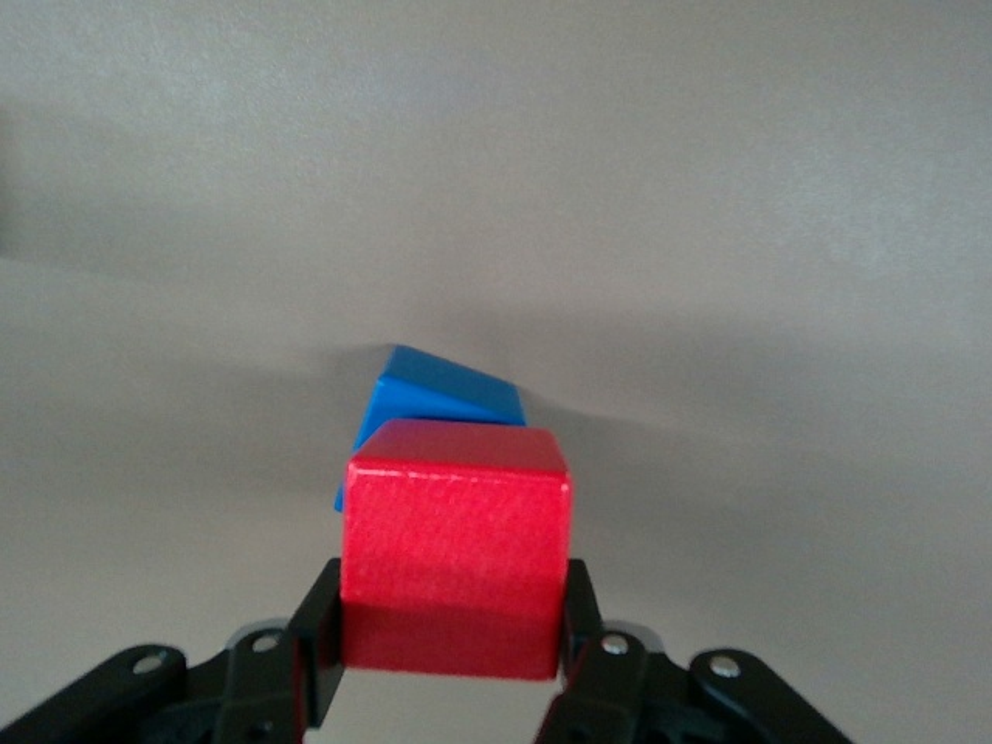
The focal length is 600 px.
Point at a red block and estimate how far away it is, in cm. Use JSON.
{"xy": [453, 543], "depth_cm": 13.4}
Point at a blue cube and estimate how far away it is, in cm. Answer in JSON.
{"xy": [436, 403], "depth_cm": 18.6}
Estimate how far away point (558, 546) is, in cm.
13.4
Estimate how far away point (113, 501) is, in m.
0.238
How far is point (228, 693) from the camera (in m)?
0.100
